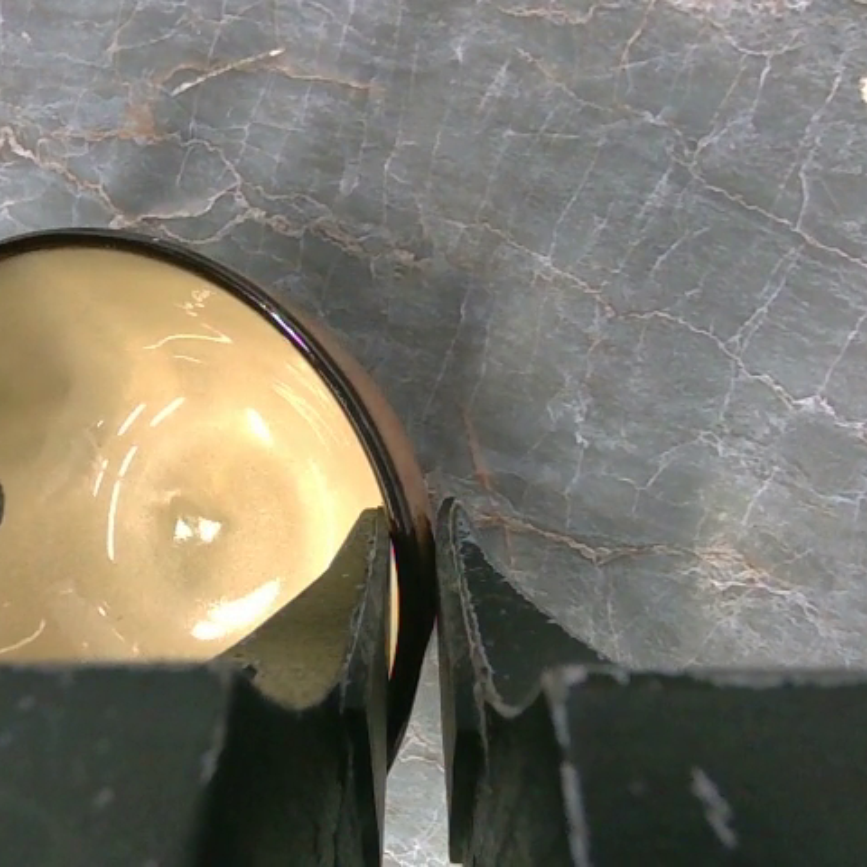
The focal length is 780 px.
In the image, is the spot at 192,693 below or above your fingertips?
below
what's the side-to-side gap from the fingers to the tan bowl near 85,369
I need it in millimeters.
74 to the left
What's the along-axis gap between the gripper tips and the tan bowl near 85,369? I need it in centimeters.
4.0
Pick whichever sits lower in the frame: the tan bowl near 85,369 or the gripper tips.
the gripper tips
